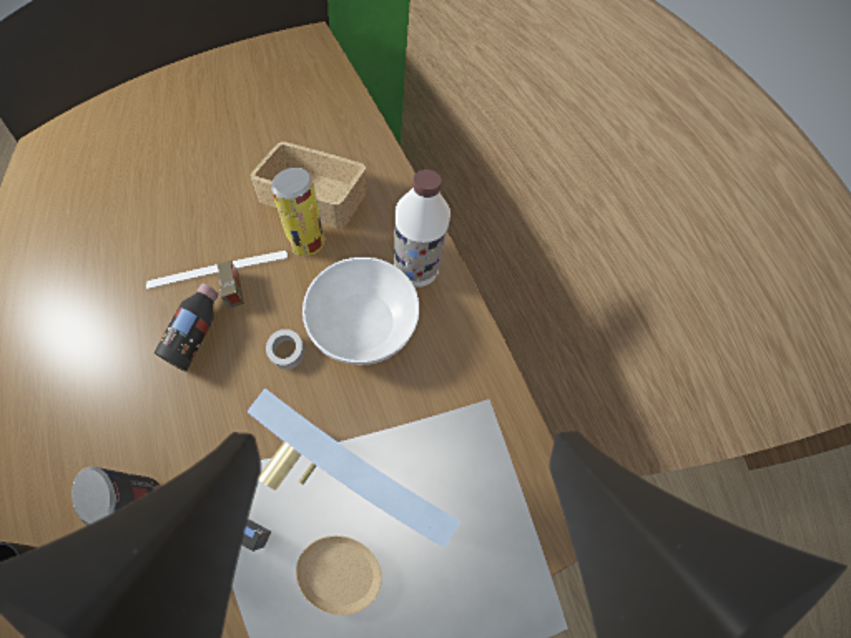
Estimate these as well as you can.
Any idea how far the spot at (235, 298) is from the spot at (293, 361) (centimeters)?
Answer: 12.6
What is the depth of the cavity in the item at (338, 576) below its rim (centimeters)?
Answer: 1.1
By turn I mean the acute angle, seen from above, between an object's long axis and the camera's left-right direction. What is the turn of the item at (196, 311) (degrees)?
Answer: 71
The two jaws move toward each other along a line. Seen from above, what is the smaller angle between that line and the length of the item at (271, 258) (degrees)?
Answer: 13
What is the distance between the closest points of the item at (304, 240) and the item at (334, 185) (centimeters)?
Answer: 1.4
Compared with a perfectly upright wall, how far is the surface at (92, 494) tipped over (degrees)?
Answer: 90
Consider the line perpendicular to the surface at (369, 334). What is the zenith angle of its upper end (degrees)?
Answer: 0
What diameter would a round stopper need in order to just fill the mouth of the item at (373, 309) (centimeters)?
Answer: 13.8
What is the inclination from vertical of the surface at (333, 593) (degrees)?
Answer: 89
